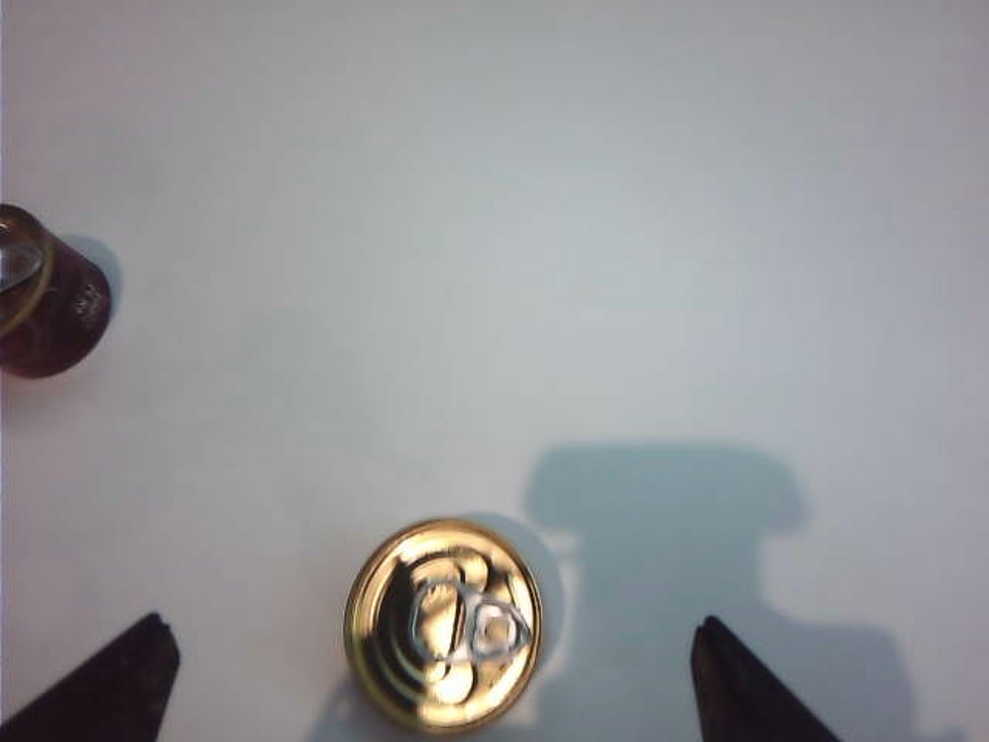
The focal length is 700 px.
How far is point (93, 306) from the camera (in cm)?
26.5
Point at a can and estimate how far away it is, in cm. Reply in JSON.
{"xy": [444, 609], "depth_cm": 18.9}
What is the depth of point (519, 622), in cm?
18.6
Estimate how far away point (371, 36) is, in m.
0.304
